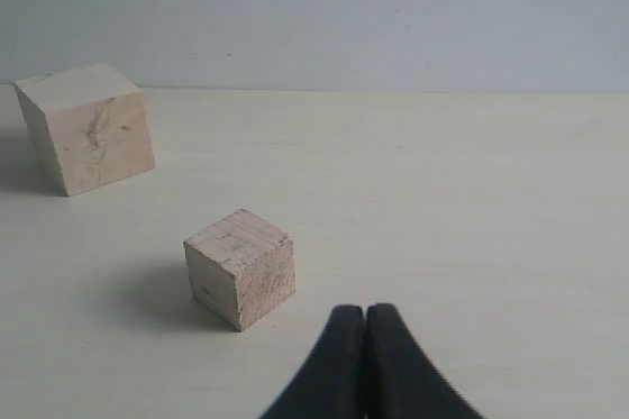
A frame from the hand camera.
Tell me the distance from the viewpoint to the medium pale bare-wood cube seen at (83, 112). I need it in cm. Just the number.
=> 45.2
How far should the hand move laterally to line up with the medium pale bare-wood cube seen at (83, 112), in cm? Just the number. Positive means left.
=> 21.9
